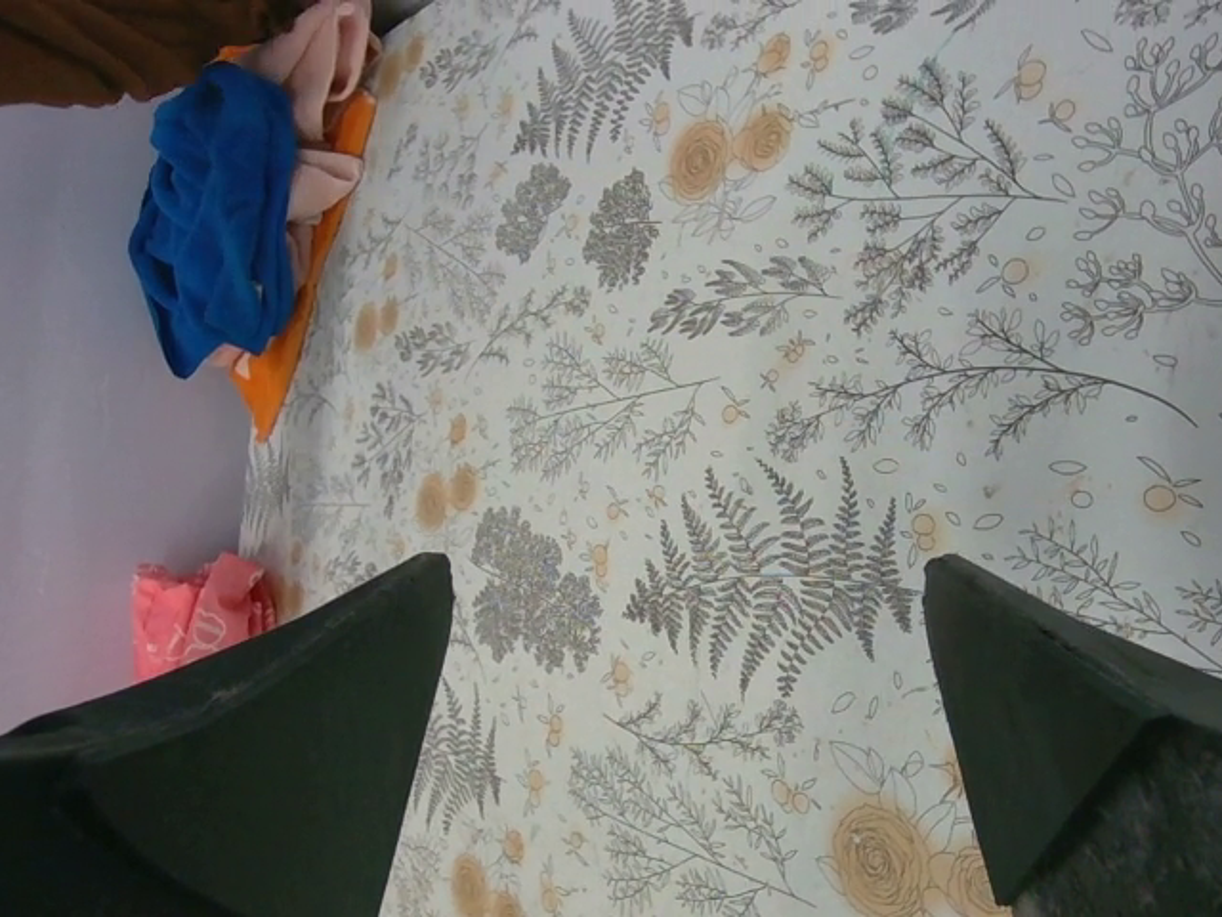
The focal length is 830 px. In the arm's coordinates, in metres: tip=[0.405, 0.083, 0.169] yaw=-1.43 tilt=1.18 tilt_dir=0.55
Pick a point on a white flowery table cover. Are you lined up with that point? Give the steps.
White flowery table cover: pixel (833, 291)
Spot straight below the gripper: (1046, 569)
Error right in the picture: about -0.078 m
Error up in the picture: about 0.113 m
Picture right, in the arm's axes = (cos(yaw), sin(yaw)) = (cos(-1.43), sin(-1.43)) = (0.140, -0.990)
Picture up, in the arm's axes = (-sin(yaw), cos(yaw)) = (0.990, 0.140)
Move = error right * picture right + error up * picture up = -0.078 * (0.140, -0.990) + 0.113 * (0.990, 0.140) = (0.101, 0.093) m
New position = tip + move = (0.405, 0.083) + (0.101, 0.093) = (0.506, 0.176) m
Length of the move = sqrt(0.101^2 + 0.093^2) = 0.137 m
Lined up (within 0.02 m)? 0.137 >= 0.02, so no
